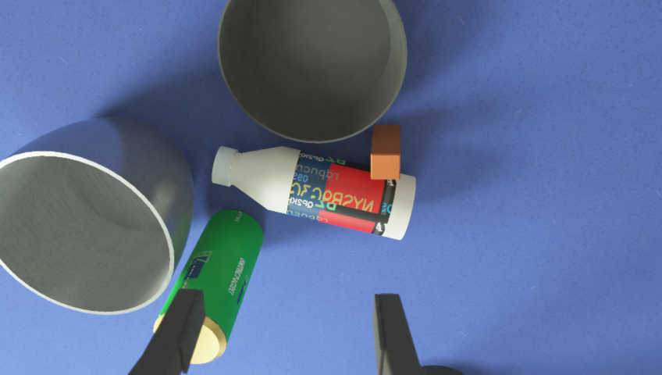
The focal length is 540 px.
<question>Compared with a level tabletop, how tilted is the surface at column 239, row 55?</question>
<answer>62°</answer>
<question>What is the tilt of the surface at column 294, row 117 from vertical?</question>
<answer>26°</answer>
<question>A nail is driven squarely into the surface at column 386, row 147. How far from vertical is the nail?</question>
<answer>90°</answer>
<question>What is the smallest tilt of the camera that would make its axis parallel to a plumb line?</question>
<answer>32°</answer>
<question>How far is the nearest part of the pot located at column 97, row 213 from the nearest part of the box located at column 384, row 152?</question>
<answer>14 cm</answer>
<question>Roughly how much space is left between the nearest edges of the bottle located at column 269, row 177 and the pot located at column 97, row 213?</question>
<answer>2 cm</answer>
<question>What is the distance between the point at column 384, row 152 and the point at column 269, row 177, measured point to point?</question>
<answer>9 cm</answer>
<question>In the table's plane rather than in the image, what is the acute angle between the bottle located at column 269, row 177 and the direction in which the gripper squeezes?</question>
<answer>10°</answer>
